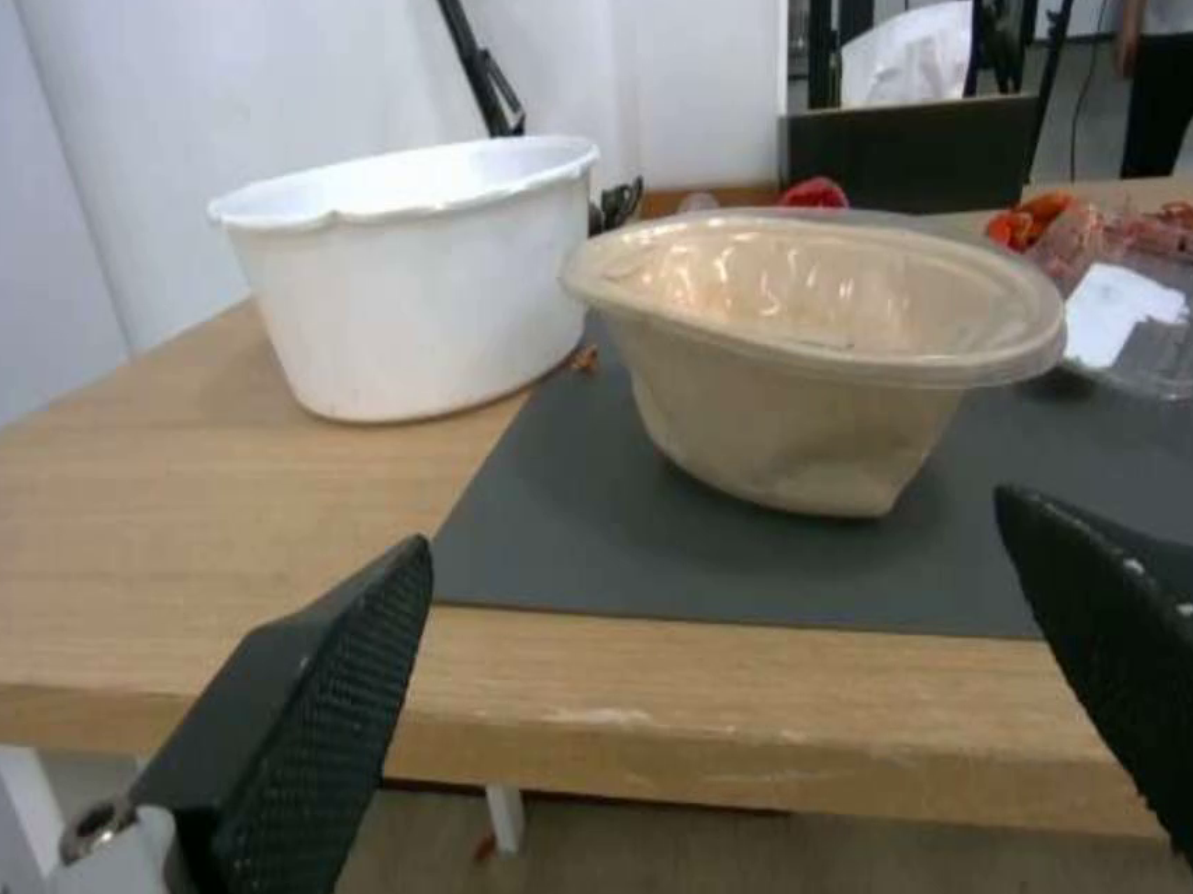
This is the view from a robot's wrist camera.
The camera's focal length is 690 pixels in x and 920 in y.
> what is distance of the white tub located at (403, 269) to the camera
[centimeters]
It's about 33.6 centimeters away.
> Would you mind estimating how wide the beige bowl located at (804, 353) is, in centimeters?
I'd estimate 14.4 centimeters.
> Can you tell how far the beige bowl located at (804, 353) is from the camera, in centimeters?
I'd estimate 21.1 centimeters.
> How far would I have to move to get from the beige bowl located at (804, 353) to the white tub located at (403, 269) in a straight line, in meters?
Around 0.216 meters.
